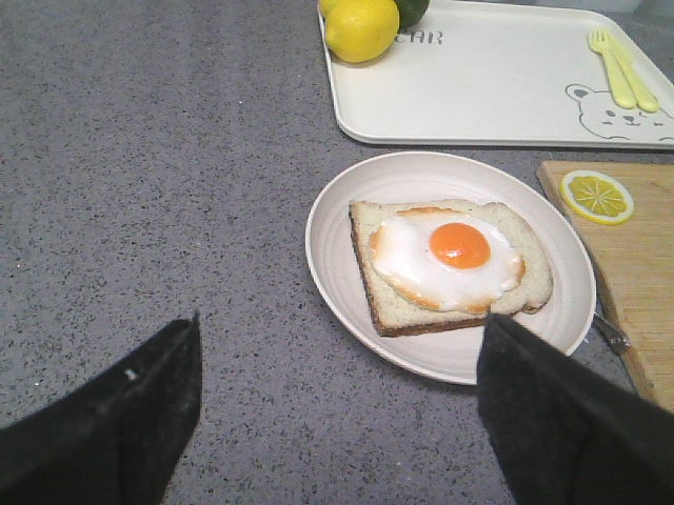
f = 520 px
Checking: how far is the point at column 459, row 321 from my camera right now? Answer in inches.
roughly 13.0in

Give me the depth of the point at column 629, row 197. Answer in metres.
roughly 0.432m

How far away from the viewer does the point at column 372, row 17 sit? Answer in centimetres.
roughly 50.0cm

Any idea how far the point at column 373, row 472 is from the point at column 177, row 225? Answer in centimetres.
roughly 21.1cm

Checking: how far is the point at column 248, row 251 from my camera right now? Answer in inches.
roughly 14.3in

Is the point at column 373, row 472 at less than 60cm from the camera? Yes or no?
yes

